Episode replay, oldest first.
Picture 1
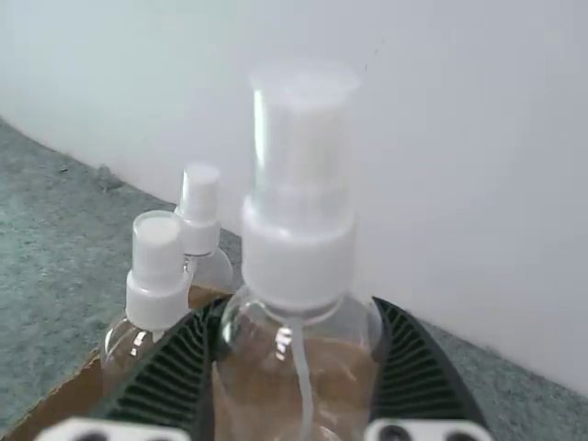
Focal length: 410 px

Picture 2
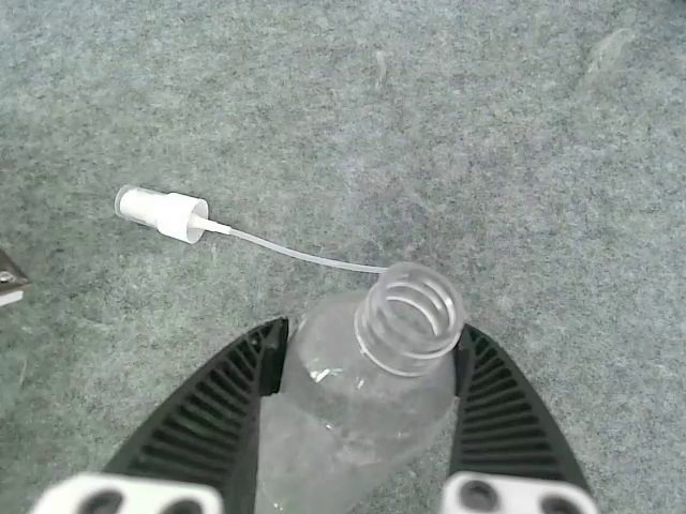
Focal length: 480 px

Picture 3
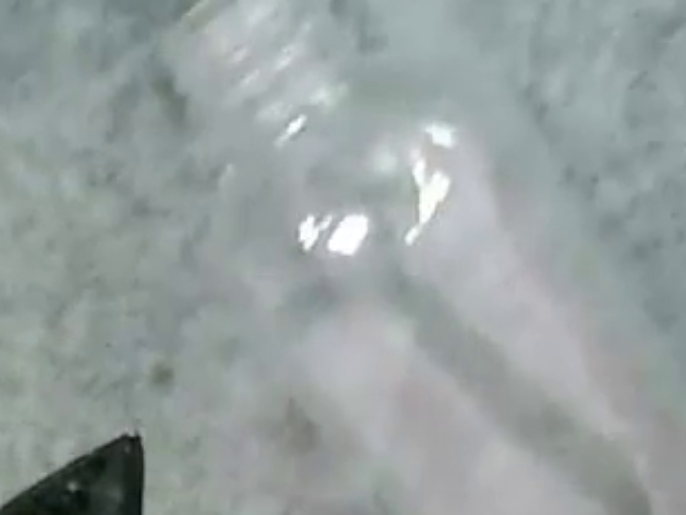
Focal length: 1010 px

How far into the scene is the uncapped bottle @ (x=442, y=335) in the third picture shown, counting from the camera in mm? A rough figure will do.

Its depth is about 162 millimeters.

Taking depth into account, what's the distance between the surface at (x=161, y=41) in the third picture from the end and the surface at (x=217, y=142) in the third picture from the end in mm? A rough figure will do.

~105 millimeters

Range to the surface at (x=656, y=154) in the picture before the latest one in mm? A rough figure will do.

Somewhere near 312 millimeters.

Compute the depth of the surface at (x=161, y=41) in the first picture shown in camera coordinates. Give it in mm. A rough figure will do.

Around 391 millimeters.

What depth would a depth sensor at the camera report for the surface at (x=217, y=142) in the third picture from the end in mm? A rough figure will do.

Estimated at 406 millimeters.

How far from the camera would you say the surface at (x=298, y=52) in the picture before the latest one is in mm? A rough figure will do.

The surface at (x=298, y=52) in the picture before the latest one sits about 331 millimeters away.

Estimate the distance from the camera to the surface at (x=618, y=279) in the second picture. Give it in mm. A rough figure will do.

It's about 275 millimeters away.

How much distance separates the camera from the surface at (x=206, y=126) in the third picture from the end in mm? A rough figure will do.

It's roughly 404 millimeters from the lens.

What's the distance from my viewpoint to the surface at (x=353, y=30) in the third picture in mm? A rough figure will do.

About 144 millimeters.

